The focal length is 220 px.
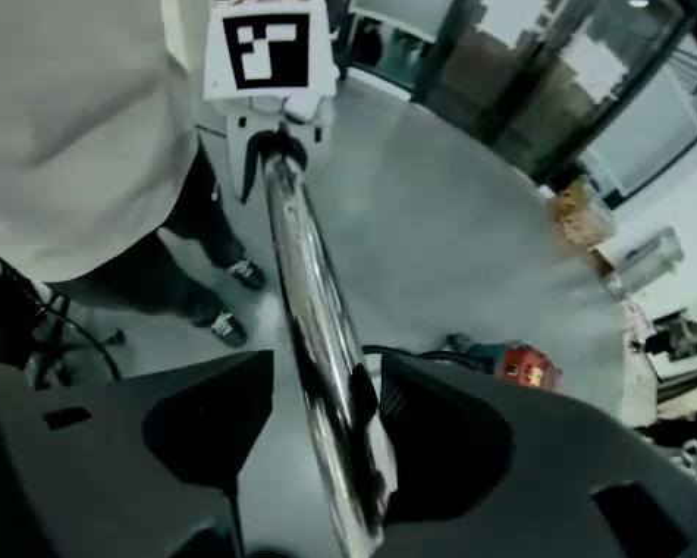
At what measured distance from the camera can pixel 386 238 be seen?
49.19 inches

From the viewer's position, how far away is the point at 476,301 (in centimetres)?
128.5

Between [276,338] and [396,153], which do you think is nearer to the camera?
[276,338]

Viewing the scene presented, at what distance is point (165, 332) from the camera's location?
0.795 metres

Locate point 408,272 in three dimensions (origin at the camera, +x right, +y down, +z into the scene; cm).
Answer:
(33.3, -3.3, 122.0)

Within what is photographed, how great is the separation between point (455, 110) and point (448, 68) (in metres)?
0.457

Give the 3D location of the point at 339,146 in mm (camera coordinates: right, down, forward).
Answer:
(-47, -937, 1399)

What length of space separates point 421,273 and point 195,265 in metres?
1.189

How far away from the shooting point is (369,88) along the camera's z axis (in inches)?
71.85

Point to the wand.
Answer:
[307,309]

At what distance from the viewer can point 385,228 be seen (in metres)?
1.268

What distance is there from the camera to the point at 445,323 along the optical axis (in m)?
1.181

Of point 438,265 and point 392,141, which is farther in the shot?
point 392,141

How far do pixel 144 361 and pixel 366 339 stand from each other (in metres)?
1.020

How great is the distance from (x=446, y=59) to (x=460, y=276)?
2.031m

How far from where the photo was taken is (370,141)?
150.3cm

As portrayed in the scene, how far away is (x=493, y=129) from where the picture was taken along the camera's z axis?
72.59 inches

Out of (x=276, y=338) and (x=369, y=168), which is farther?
(x=369, y=168)
